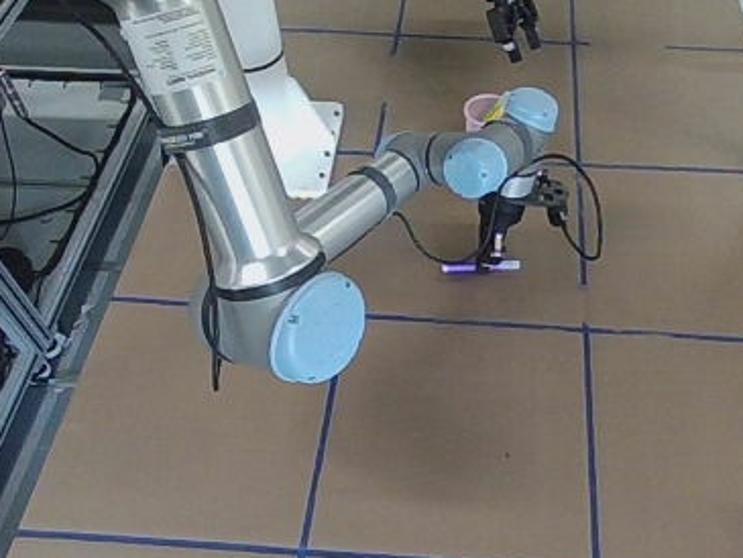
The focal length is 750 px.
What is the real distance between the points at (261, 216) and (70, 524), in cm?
60.8
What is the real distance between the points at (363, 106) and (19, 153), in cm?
167.7
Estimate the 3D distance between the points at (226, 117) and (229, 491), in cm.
59.2
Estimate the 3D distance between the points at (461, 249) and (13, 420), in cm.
142.3
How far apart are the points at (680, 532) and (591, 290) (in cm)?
43.9
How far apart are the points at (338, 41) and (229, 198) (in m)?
1.14
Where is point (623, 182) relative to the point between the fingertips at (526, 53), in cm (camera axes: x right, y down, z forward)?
18.9, 24.3, 1.0
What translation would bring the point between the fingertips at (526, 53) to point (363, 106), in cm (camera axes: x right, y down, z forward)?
-32.5, 6.0, 13.1
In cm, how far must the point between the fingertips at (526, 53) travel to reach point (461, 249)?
41.9
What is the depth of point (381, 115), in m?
1.55
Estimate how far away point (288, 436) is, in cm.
112.6
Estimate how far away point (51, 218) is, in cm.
237.7
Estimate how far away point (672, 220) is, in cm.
138.8
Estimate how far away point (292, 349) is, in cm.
73.4
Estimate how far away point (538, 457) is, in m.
1.11
